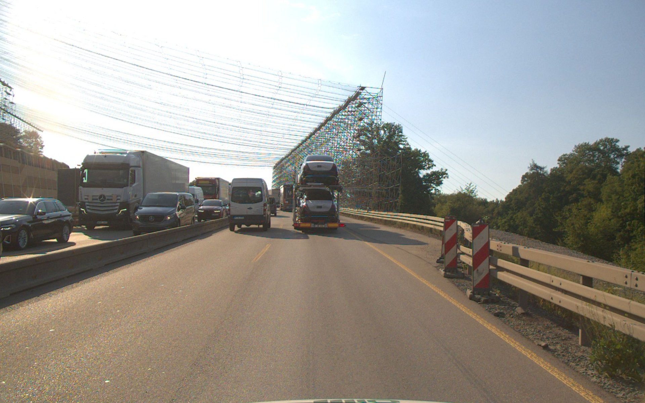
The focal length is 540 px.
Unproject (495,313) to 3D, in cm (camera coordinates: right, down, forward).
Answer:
(237, 156, 769)

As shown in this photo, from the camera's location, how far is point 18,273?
8.87 metres

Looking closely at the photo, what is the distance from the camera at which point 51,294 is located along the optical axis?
8.85 metres

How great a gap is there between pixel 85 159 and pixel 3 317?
70.7 feet

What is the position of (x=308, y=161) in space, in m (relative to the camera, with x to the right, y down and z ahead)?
(-0.97, -1.75, 26.70)

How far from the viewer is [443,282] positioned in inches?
416

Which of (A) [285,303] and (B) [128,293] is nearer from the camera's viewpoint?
(A) [285,303]

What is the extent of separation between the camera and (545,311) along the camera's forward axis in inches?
326

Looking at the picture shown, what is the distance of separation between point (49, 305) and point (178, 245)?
35.7 ft

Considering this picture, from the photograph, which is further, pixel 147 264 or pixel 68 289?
pixel 147 264

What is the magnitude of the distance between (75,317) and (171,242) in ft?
38.8

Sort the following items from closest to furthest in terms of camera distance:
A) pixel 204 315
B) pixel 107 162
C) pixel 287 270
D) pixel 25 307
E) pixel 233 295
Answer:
pixel 204 315, pixel 25 307, pixel 233 295, pixel 287 270, pixel 107 162

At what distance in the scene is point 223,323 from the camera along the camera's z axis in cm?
691

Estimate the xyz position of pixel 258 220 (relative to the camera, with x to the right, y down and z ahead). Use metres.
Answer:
(-3.45, 1.04, 26.86)

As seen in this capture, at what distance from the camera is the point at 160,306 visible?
7.85 meters

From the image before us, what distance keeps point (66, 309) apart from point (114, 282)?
7.90 feet

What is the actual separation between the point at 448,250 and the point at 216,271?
513 centimetres

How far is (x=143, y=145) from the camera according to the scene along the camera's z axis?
96.0 feet

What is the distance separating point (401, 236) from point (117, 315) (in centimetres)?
1890

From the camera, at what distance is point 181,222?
2422 cm

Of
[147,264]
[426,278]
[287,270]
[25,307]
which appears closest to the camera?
[25,307]

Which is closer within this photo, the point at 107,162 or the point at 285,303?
the point at 285,303

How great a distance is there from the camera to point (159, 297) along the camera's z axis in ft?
28.2
